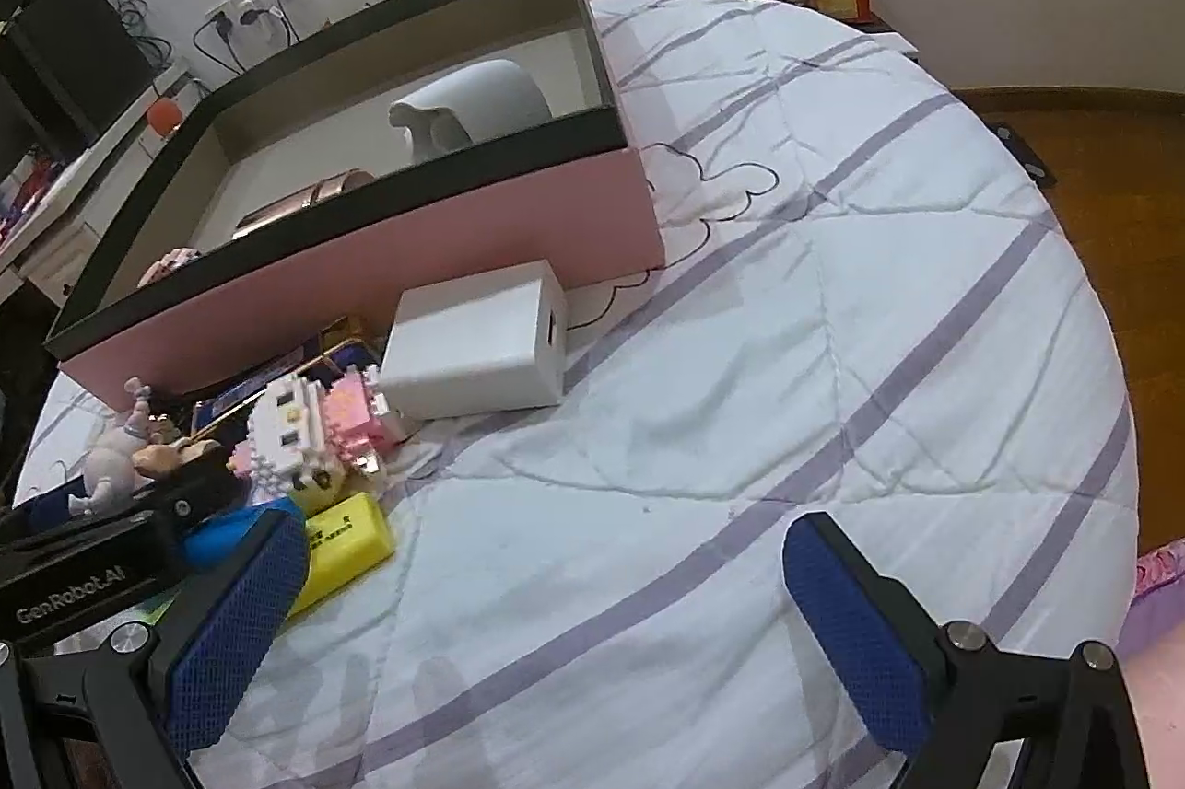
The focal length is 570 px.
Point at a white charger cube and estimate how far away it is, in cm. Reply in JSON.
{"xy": [478, 342], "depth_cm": 15.5}
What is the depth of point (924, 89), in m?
0.187
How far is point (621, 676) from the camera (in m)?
0.109
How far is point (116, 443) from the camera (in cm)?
17.5
